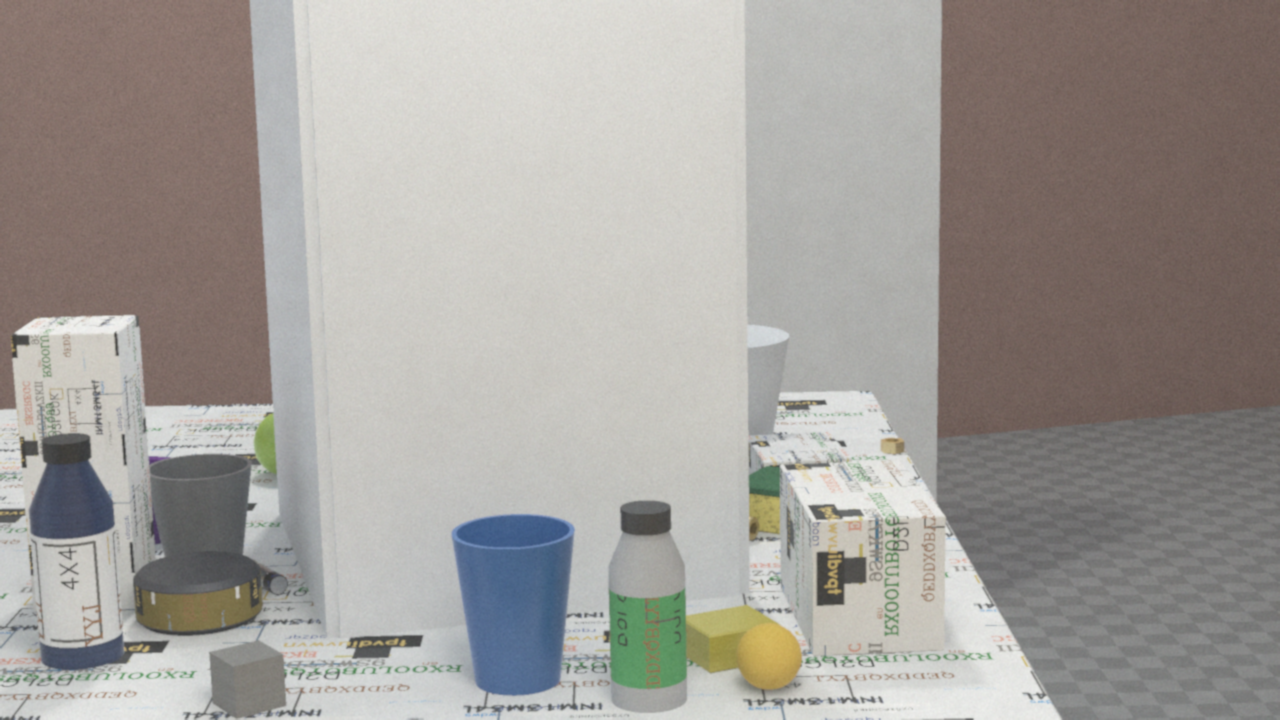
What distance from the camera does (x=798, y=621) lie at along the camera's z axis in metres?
1.335

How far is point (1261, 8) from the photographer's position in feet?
16.041

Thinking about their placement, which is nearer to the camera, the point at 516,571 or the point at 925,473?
the point at 516,571

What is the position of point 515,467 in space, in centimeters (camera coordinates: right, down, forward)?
(-8.3, 7.1, 133.9)

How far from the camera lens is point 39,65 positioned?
161.27 inches

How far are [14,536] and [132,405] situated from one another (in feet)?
0.832

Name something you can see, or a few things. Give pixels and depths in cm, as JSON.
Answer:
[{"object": "bottle", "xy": [647, 612], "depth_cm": 117.7}, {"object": "cup", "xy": [515, 599], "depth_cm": 120.2}]

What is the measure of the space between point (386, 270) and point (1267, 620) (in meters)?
2.615

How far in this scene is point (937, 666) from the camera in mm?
1257

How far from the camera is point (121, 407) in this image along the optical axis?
1.365 meters

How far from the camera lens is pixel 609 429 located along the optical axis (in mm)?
1352

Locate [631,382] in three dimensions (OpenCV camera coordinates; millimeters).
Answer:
(-6, 15, 1350)

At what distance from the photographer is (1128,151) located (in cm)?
485.7

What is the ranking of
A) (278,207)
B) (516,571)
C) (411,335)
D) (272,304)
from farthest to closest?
(272,304), (278,207), (411,335), (516,571)

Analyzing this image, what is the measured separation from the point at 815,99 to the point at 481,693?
224.1 centimetres

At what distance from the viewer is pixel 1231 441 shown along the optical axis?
4768 millimetres

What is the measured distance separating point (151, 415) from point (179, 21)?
2352 mm

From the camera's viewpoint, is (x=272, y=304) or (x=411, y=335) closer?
(x=411, y=335)
